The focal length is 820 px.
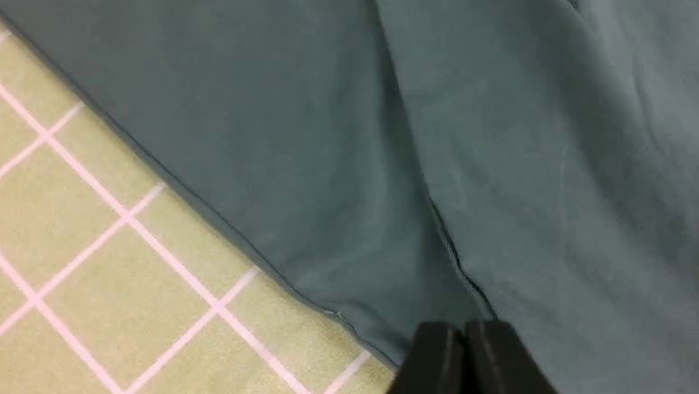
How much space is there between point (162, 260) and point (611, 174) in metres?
0.160

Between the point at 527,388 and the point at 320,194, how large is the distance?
0.205 m

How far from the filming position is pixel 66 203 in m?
0.308

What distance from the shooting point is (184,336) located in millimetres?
283

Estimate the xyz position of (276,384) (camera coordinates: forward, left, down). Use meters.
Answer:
(0.273, 0.023, 0.061)

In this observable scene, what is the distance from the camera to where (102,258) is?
29.8 centimetres

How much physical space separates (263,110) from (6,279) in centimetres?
10.5

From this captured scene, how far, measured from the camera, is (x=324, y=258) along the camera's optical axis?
28.4 centimetres

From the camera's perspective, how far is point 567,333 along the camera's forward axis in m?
0.266

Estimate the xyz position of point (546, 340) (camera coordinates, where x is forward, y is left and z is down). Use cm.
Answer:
(26.5, -6.4, 4.7)

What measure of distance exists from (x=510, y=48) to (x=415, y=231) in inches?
3.27

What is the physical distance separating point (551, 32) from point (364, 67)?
74 millimetres

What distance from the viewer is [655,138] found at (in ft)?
0.948

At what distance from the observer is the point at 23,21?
338mm

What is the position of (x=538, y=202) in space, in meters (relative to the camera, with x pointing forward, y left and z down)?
(0.284, -0.067, 0.002)

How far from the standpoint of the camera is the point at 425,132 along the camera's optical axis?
29.8cm

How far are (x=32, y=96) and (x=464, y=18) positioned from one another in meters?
0.168

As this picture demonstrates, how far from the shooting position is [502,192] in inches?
11.29
